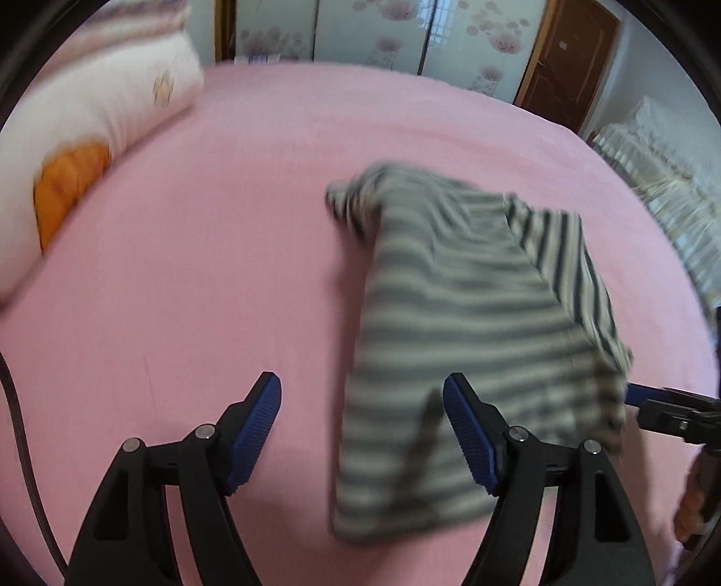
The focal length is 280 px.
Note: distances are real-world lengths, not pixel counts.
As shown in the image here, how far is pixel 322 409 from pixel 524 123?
1.09 m

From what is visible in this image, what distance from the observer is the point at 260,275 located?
0.742ft

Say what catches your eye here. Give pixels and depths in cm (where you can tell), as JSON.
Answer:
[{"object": "pink bed sheet", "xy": [225, 270], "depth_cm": 22.5}, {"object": "brown door", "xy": [572, 59]}, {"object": "small grey-and-cream striped garment", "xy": [450, 315]}]

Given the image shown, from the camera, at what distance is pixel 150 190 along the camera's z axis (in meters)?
0.28

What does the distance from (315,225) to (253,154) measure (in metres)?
0.20

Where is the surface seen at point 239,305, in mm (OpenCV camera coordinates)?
(-95, 1, 208)

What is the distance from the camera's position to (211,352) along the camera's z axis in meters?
0.18

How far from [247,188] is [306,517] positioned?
33.1 centimetres

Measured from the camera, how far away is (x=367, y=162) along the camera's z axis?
35.0cm

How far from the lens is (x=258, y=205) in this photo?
0.909 ft

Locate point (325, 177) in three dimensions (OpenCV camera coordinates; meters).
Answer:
(-0.041, -0.158, 0.317)

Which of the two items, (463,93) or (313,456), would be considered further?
(463,93)

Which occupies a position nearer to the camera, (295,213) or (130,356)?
(130,356)

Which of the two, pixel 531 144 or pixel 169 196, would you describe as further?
pixel 531 144

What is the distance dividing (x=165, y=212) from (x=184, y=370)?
0.691ft

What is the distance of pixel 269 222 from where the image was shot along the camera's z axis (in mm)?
263

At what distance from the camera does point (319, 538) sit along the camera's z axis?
0.405 ft

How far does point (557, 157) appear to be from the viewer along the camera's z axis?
554 millimetres
